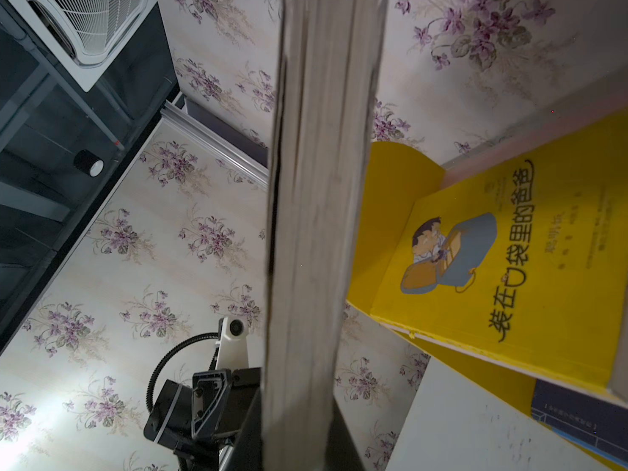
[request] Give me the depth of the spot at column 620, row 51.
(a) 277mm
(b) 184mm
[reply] (a)
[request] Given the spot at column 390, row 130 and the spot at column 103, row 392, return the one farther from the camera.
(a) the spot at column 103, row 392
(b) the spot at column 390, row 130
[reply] (a)
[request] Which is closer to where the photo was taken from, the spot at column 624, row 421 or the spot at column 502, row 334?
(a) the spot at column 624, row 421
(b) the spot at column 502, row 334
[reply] (b)
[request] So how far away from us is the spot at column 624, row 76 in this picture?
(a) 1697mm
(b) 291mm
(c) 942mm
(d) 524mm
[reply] (b)
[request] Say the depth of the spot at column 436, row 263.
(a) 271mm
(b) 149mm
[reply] (a)
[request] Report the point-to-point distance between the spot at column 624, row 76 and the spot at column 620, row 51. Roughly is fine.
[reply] 26mm
